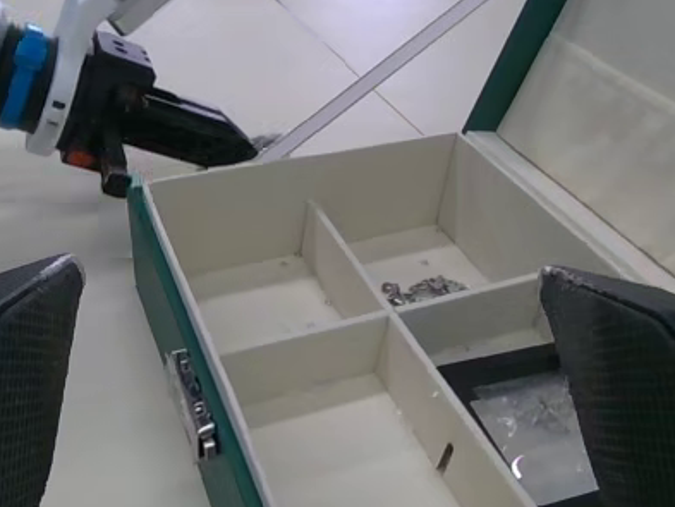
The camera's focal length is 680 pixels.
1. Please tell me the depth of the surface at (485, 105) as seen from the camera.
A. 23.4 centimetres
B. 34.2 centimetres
B
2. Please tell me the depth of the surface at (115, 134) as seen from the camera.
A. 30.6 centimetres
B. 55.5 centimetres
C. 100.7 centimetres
A
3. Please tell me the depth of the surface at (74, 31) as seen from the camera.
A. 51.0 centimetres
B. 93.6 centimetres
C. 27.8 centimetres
C
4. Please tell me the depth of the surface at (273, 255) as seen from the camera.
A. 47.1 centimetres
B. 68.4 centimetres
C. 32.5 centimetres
C
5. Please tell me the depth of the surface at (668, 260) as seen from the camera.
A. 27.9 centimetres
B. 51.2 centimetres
A
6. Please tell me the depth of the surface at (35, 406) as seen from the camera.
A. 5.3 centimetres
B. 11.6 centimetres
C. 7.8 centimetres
C
